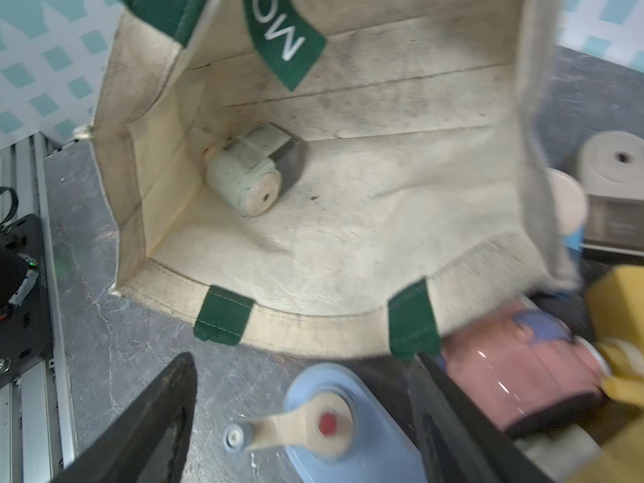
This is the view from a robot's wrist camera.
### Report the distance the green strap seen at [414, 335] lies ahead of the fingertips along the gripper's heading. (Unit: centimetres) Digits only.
6.6

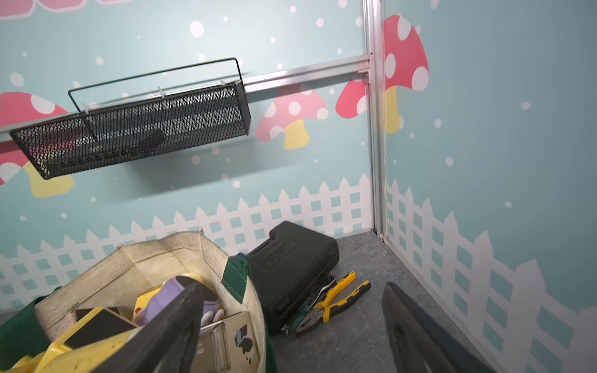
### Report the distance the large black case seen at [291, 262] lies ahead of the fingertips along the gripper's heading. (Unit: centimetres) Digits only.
27.2

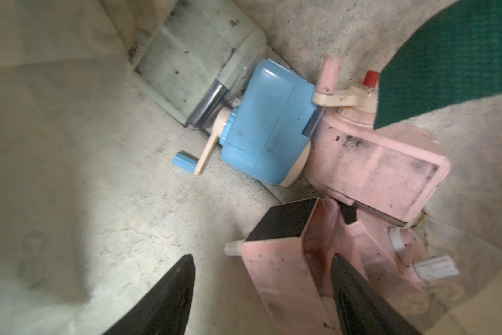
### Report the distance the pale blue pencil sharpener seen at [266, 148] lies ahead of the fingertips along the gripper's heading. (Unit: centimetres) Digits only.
6.9

